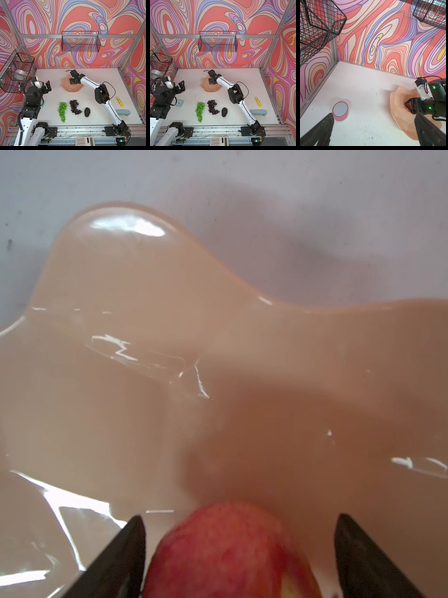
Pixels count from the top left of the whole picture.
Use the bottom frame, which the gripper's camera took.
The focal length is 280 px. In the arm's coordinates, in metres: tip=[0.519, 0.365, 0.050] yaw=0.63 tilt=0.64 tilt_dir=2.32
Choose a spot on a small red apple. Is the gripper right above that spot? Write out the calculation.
Small red apple: at (227, 563)
Going straight down, the gripper lands at: (233, 530)
Error right in the image ≈ 0.000 m
Error up in the image ≈ 0.000 m
Image right, in the arm's axes = (cos(yaw), sin(yaw)) = (cos(0.63), sin(0.63)) = (0.808, 0.589)
Image up, in the arm's axes = (-sin(yaw), cos(yaw)) = (-0.589, 0.808)
Move = error right × image right + error up × image up = 0.000 × (0.808, 0.589) + 0.000 × (-0.589, 0.808) = (0.000, 0.000) m
Target = tip + move = (0.519, 0.365) + (0.000, 0.000) = (0.519, 0.365) m
Distance to move = √(0.000² + 0.000²) = 0.000 m
Lined up (within 0.02 m)? 0.000 < 0.02, so yes
